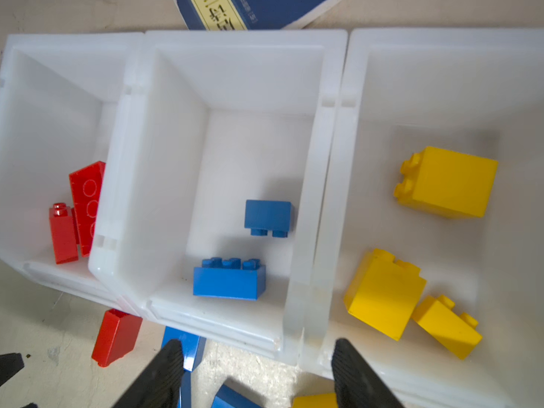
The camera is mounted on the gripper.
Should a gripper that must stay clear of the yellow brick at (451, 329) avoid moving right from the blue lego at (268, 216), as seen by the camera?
yes
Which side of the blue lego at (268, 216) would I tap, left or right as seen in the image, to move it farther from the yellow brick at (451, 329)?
right
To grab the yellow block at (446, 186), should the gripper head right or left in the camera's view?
right
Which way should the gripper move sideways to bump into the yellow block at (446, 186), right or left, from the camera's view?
right
